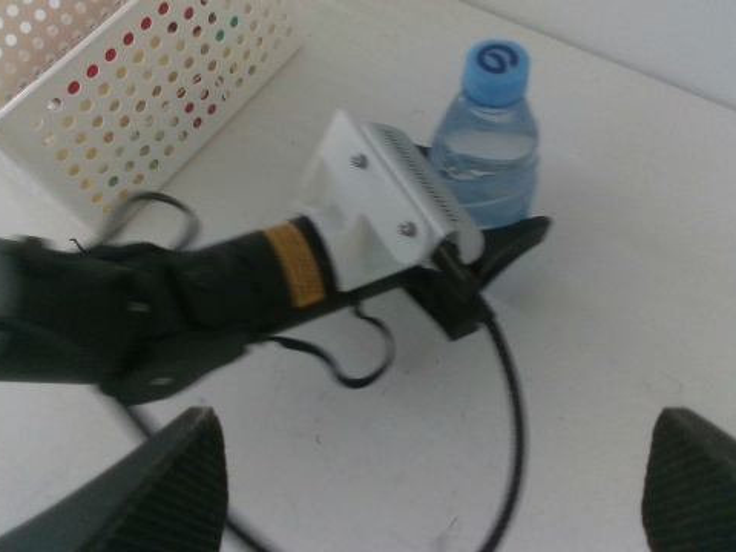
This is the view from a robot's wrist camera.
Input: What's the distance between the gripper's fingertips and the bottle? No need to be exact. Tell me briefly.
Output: The gap from the gripper tips to the bottle is around 26 cm.
